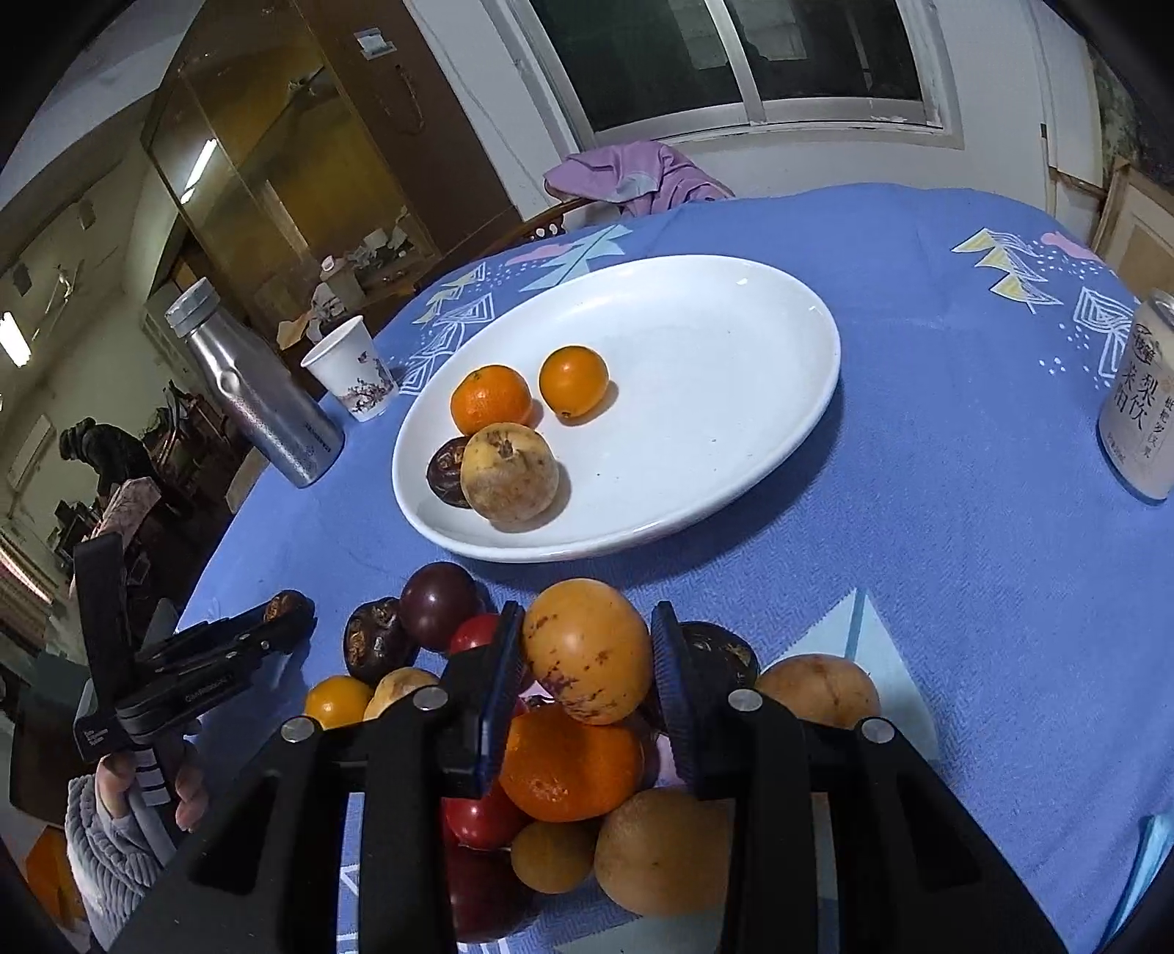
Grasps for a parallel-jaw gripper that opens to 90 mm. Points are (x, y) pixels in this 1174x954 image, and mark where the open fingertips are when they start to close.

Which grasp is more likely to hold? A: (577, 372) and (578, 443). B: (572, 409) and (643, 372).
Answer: A

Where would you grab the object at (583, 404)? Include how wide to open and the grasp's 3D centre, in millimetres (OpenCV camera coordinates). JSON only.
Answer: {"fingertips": [[542, 441], [635, 373]], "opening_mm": 66, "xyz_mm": [0, -52, 246]}

